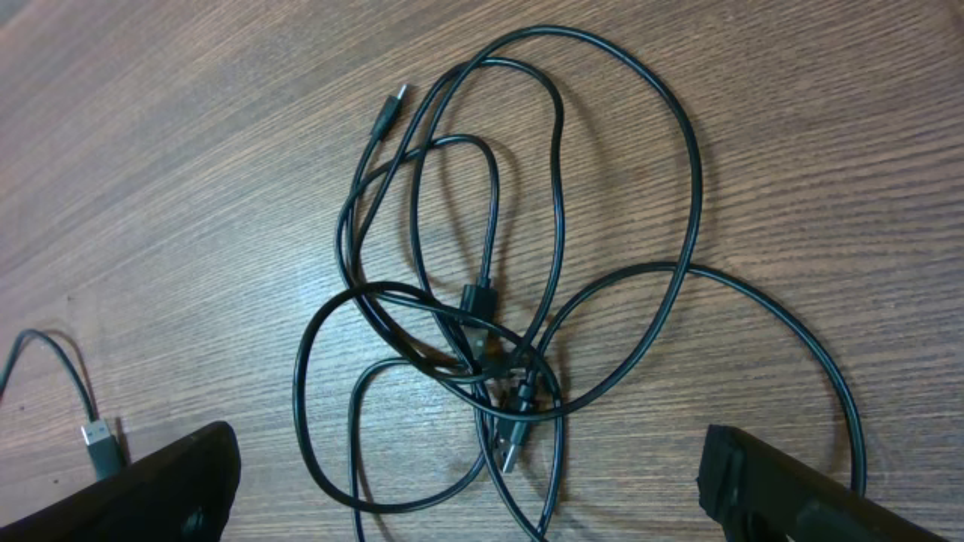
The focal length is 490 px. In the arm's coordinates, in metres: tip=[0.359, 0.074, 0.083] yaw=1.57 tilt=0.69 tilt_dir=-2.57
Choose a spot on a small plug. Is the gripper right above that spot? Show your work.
Small plug: pixel (514, 429)
Spot straight below the gripper: (578, 399)
Error right in the image ≈ -0.025 m
Error up in the image ≈ -0.013 m
Image right, in the arm's axes = (cos(yaw), sin(yaw)) = (cos(1.57), sin(1.57)) = (0.001, 1.000)
Image up, in the arm's axes = (-sin(yaw), cos(yaw)) = (-1.000, 0.001)
Move = error right × image right + error up × image up = -0.025 × (0.001, 1.000) + (-0.013) × (-1.000, 0.001) = (0.013, -0.025) m
Target = tip + move = (0.359, 0.074) + (0.013, -0.025) = (0.372, 0.049) m
Length of the move = √(0.013² + (-0.025)²) = 0.028 m
Lined up (within 0.02 m)? 0.028 ≥ 0.02, so no
